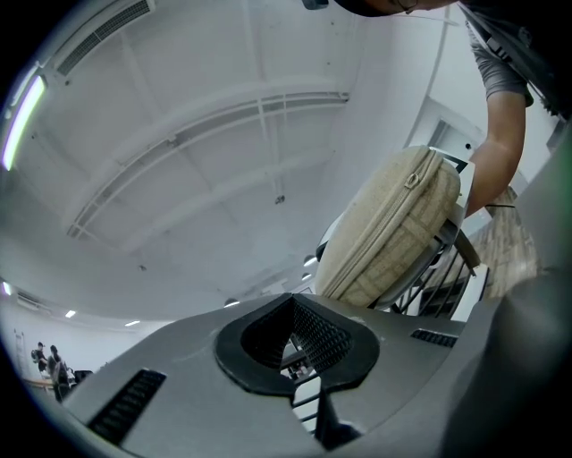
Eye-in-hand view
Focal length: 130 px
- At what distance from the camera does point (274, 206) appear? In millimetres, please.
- Roughly 4029 millimetres.
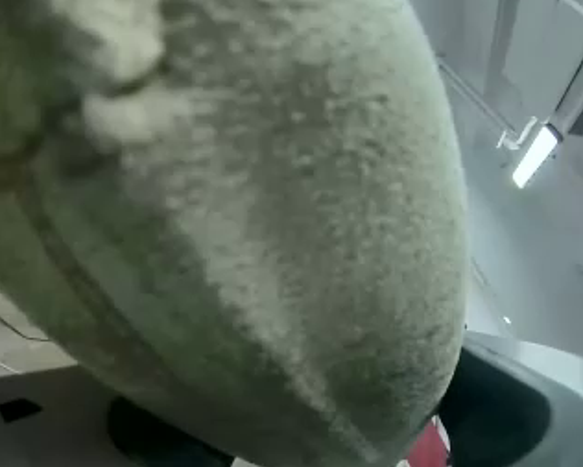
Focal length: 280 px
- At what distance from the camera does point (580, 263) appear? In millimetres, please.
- Roughly 2887 millimetres.
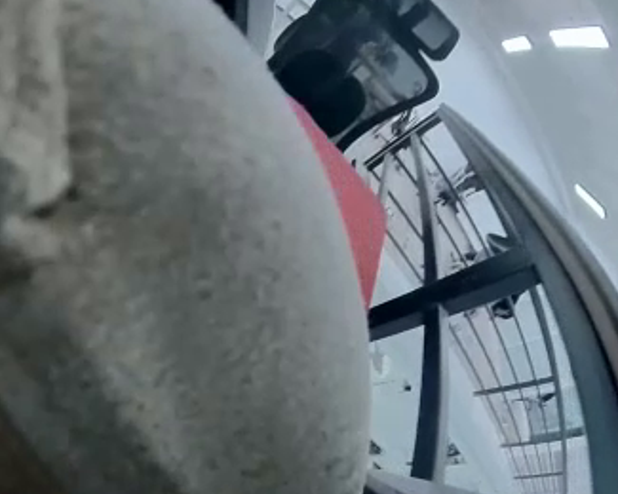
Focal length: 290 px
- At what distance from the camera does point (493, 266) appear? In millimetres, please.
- Roughly 434 millimetres.
